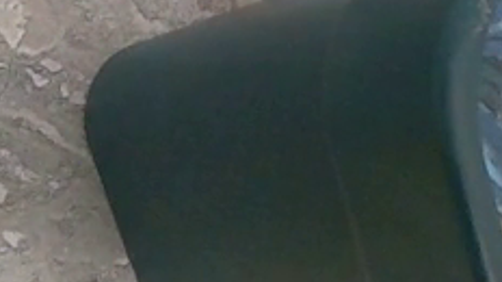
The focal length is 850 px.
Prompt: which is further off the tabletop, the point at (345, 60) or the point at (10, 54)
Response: the point at (345, 60)

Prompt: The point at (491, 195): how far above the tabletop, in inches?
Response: ~2.9 in

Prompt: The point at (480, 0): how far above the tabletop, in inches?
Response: ~2.9 in

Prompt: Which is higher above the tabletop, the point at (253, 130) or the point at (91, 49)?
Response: the point at (253, 130)

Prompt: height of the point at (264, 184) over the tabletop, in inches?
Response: ~1.8 in

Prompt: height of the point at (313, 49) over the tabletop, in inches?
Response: ~2.3 in

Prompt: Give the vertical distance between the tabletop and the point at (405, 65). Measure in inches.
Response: ~2.8 in

